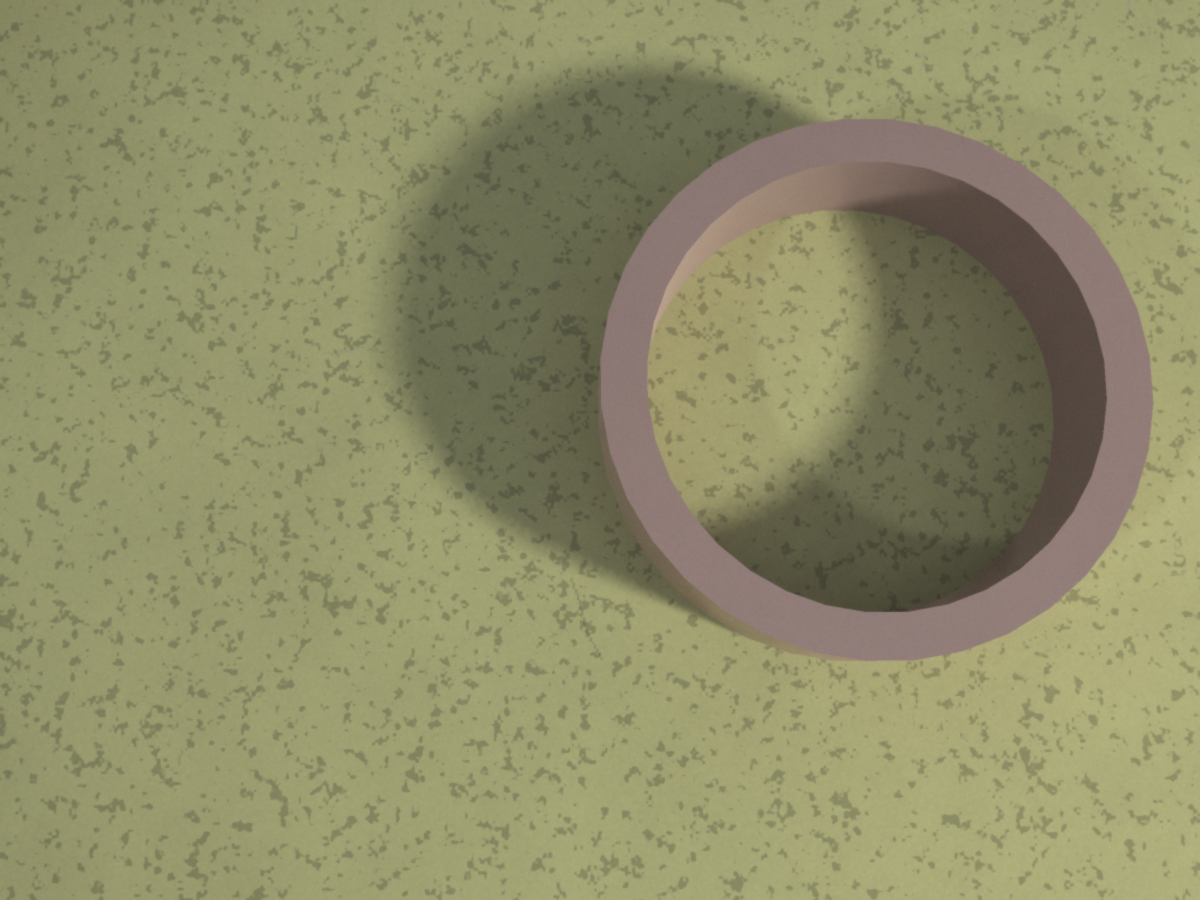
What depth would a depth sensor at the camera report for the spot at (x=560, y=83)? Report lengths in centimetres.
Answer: about 24.6cm
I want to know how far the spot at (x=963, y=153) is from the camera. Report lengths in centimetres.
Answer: about 21.9cm
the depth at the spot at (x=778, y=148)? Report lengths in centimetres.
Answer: about 21.9cm
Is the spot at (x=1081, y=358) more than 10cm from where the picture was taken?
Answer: yes
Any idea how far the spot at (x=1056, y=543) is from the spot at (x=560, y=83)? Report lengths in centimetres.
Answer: about 12.3cm
